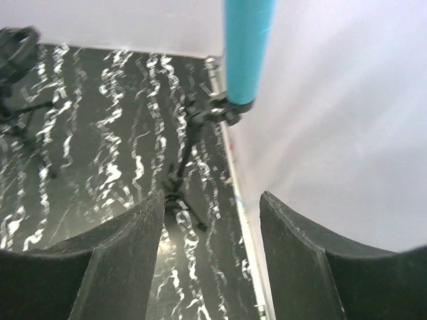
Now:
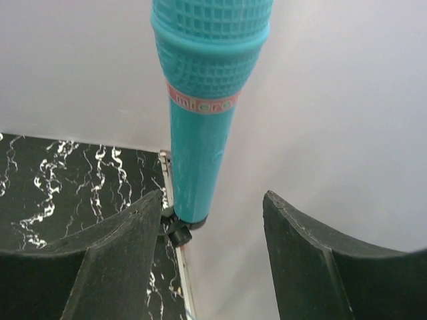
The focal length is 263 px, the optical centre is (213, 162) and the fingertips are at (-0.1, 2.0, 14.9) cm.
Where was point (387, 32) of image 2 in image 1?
out of view
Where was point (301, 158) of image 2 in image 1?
[349, 45]
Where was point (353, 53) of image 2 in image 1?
out of view
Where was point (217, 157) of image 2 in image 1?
[263, 35]
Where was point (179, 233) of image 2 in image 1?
[230, 113]
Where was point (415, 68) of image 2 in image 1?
out of view
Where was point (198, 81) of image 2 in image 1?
out of view
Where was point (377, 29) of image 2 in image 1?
out of view
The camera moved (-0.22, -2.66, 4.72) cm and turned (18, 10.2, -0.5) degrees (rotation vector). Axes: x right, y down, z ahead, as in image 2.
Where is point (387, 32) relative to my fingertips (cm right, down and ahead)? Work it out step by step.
In image 1: out of view, so can't triangulate
Depth by eye ≈ 21.9 cm
Right of the camera ≈ 14.8 cm
Down from the camera ≈ -11.0 cm
Offset = (right, down, depth) - fingertips = (14.8, -11.0, 21.9) - (-0.1, 2.0, 14.9) = (14.9, -13.0, 7.0) cm
Between the fingers? no
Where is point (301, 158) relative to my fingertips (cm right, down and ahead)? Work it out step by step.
In image 1: (349, 45)
Lens distortion: small, but the point shifts too little to triangulate reliably
Depth by eye ≈ 30.3 cm
Right of the camera = (x - centre x) * depth / focal length = (301 - 213) * 30.3 / 263 = 10.1 cm
Down from the camera = (y - centre y) * depth / focal length = (158 - 162) * 30.3 / 263 = -0.5 cm
Offset = (right, down, depth) - fingertips = (10.1, -0.5, 30.3) - (-0.1, 2.0, 14.9) = (10.2, -2.5, 15.4) cm
Between the fingers? no
